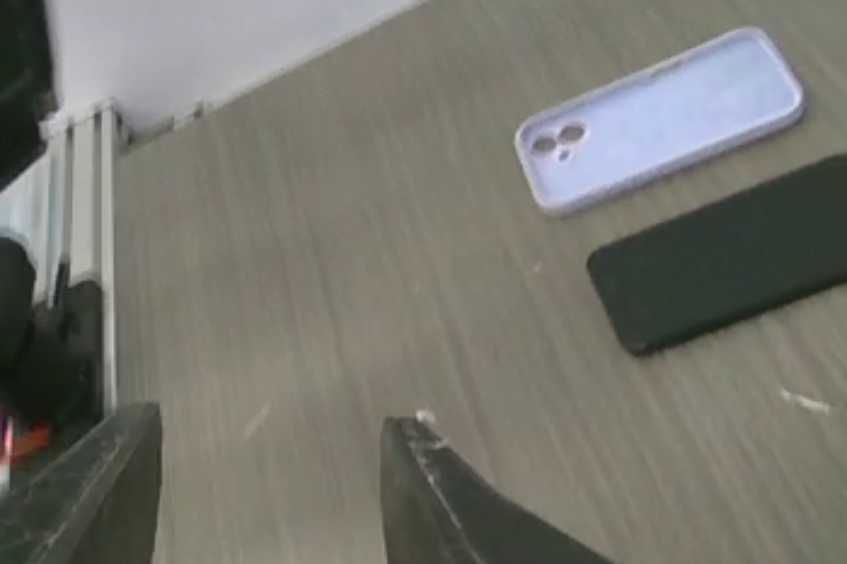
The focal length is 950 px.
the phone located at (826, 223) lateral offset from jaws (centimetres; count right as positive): 26.7
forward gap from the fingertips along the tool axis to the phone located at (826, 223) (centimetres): 25.1
